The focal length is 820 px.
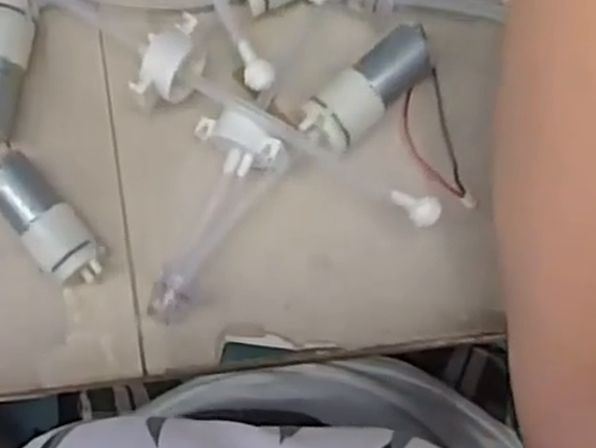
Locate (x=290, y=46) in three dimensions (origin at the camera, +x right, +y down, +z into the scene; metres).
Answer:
(-0.004, -0.078, 0.383)

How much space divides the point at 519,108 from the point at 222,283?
14.1cm

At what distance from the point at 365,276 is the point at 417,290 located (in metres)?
0.024

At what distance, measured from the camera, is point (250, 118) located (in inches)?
13.85

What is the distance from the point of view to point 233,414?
0.444 meters

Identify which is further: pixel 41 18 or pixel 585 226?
pixel 41 18

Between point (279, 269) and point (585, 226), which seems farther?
point (279, 269)

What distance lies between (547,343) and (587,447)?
41 mm

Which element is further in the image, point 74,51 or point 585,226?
point 74,51

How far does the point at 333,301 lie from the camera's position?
14.74 inches

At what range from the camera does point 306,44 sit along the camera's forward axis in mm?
383

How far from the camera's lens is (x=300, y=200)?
1.233 feet

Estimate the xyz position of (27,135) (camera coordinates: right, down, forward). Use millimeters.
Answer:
(-121, -40, 367)

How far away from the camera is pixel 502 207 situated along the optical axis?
0.336m

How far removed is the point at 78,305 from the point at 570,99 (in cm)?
21.8

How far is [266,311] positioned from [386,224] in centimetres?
6.7

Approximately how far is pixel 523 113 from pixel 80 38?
0.628 feet

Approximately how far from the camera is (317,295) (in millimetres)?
373

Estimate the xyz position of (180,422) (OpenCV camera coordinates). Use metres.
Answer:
(-0.044, 0.075, 0.301)

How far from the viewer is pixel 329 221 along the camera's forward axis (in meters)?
0.378

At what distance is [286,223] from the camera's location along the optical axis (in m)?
0.374
